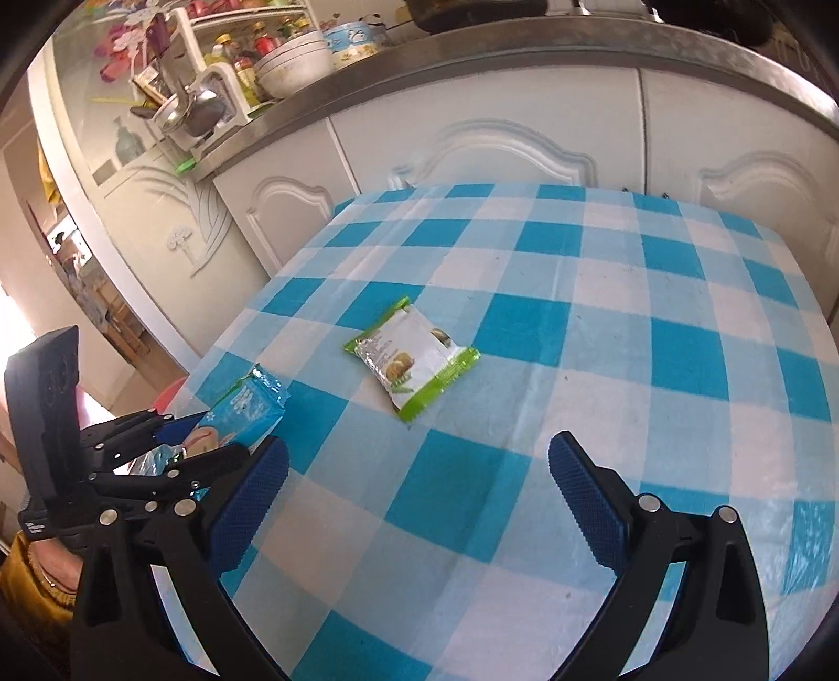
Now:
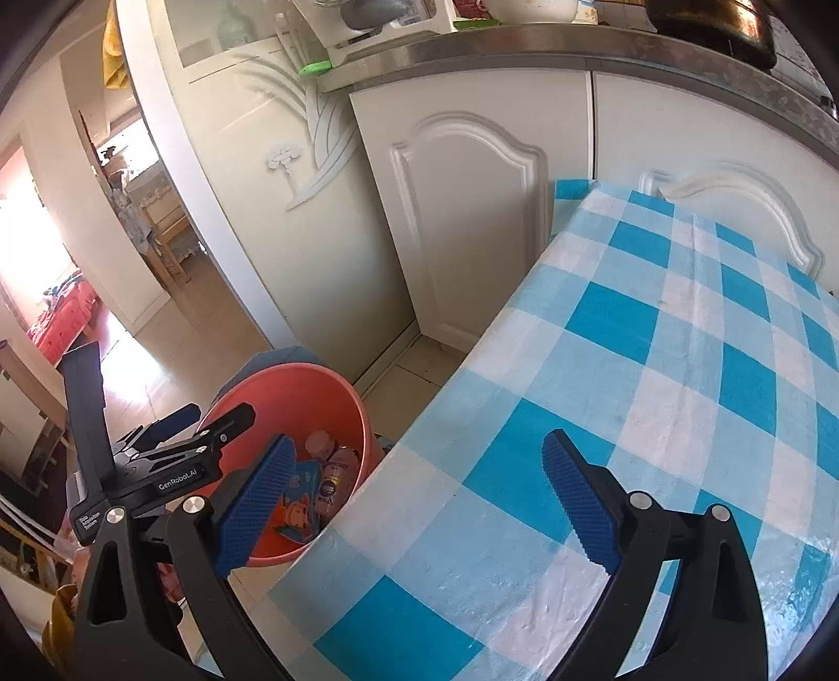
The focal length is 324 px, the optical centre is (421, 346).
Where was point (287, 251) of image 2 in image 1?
[196, 308]
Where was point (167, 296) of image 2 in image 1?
[131, 368]
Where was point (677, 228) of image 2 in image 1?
[401, 207]
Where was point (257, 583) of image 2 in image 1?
hidden
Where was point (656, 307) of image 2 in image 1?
[324, 277]
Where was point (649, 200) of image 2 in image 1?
[395, 194]
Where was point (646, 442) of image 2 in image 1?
[272, 358]
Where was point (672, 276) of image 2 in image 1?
[357, 250]
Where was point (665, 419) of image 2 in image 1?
[289, 344]
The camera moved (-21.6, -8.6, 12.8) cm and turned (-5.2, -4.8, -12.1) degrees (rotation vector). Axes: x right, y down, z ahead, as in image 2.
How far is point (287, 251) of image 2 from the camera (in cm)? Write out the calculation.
Same point in image 1: (196, 308)
Lens distortion: too large to triangulate
Depth ≈ 57.7 cm
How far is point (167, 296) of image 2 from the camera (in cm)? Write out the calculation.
Same point in image 1: (131, 368)
Lens distortion: too large to triangulate
Depth ≈ 180.9 cm
